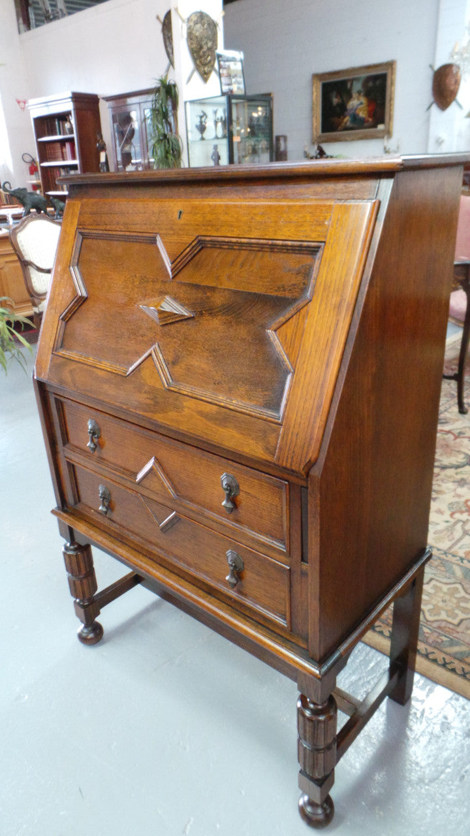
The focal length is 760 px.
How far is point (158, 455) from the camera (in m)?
1.514
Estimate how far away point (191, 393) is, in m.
1.361
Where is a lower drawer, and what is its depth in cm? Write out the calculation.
Position in the image: (187, 545)
Edges: (71, 477), (288, 602)
Span in pixels = sqrt((288 - 71)^2 + (602 - 477)^2) = 250 px
True span ≈ 50.8 cm
Depth = focal length * true span / span in pixels = 760 * 50.8 / 250 = 154.4 cm
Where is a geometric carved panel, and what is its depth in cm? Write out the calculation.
Position in the image: (195, 315)
Edges: (72, 300), (300, 328)
Span in pixels = sqrt((300 - 72)^2 + (328 - 300)^2) = 230 px
True span ≈ 41.4 cm
Depth = focal length * true span / span in pixels = 760 * 41.4 / 230 = 136.8 cm
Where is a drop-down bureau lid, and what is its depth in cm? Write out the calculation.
Position in the image: (210, 305)
Edges: (47, 310), (356, 298)
Span in pixels = sqrt((356 - 47)^2 + (310 - 298)^2) = 309 px
True span ≈ 54.5 cm
Depth = focal length * true span / span in pixels = 760 * 54.5 / 309 = 134.0 cm
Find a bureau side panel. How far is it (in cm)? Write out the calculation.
Position in the image: (386, 412)
Edges: (333, 650), (433, 172)
Span in pixels = sqrt((433 - 333)^2 + (650 - 172)^2) = 488 px
True span ≈ 85.3 cm
Depth = focal length * true span / span in pixels = 760 * 85.3 / 488 = 132.8 cm
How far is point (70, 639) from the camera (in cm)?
212.2
